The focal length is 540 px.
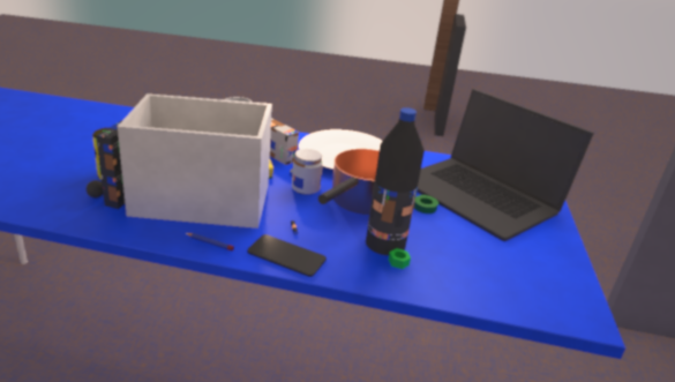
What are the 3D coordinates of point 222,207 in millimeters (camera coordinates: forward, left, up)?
(1182, 255, -36)

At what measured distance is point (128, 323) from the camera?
2.101m

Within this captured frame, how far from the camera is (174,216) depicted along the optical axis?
1194mm

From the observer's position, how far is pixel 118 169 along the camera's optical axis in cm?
117.7

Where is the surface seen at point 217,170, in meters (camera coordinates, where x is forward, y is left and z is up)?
(1.136, 0.255, 0.044)

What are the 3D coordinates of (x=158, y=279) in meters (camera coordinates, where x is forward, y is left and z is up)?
(2.346, 0.789, -0.392)

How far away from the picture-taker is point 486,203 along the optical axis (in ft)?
4.554

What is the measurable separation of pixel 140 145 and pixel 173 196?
134mm

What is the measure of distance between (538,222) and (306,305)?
122.2 cm

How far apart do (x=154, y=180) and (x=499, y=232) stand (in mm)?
780

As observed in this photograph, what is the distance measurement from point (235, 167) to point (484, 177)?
0.717 m

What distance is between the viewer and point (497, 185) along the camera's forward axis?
147.9cm

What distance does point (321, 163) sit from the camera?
4.399 ft

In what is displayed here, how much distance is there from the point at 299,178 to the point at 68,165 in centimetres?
61.0

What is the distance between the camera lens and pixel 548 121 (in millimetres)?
1381

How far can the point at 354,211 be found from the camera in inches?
51.48

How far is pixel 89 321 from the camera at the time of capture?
6.842 feet
